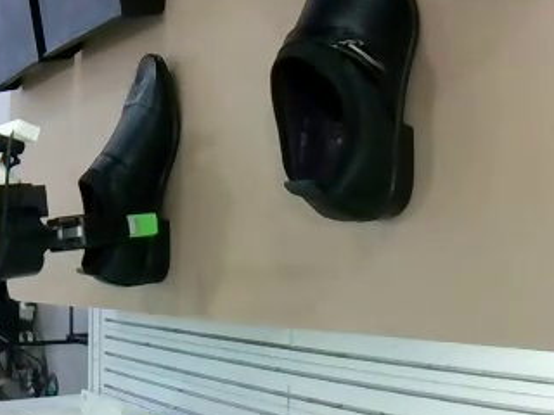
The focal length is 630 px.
Q: I want to know how far the slatted panel at pixel x=457, y=400 is from the camera.
A: Approximately 58.9 centimetres.
Q: From this vantage point, how far off is the surface at x=532, y=376?
A: Approximately 53.5 centimetres.
Q: Need depth of the surface at x=450, y=125 from the camera.
A: Approximately 47.1 centimetres.
Q: How far away does the surface at x=163, y=300 sit from the point where this was shot?
A: Approximately 72.5 centimetres.
Q: I want to know how far the surface at x=199, y=168 is from the camera.
A: Approximately 68.8 centimetres.
Q: Distance of the surface at x=148, y=185 from the lens?
A: Approximately 69.7 centimetres.
